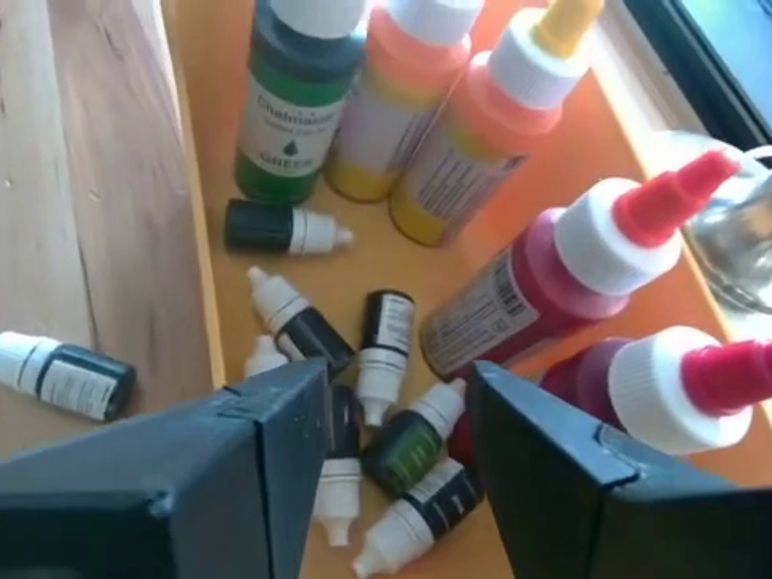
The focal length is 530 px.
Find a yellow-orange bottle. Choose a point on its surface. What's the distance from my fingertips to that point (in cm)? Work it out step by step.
Where the fingertips would meet: pixel (404, 382), depth ≈ 10.9 cm
Yellow-orange bottle: pixel (502, 110), depth ≈ 16.4 cm
Forward = object depth − fingertip depth = 16.4 − 10.9 = 5.5 cm
Right of the fingertips ≈ 3.6 cm
Down from the fingertips ≈ -7.6 cm
Straight-line distance = √(forward² + right² + down²) = √(5.5² + 3.6² + (-7.6)²) = 10.0 cm
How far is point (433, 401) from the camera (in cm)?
18.1
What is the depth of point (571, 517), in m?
0.07
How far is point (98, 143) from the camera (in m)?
0.21
